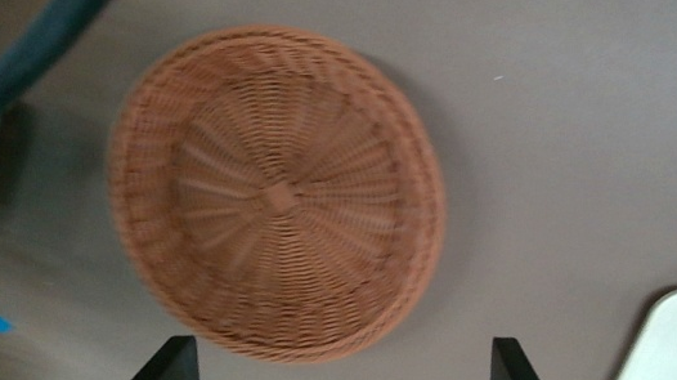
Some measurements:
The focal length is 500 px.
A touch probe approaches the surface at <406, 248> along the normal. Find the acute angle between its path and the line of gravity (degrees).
61 deg

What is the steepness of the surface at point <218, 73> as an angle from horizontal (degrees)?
58 deg

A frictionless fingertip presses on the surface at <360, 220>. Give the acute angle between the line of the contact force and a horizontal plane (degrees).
88 deg

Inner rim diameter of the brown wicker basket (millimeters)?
274 millimetres

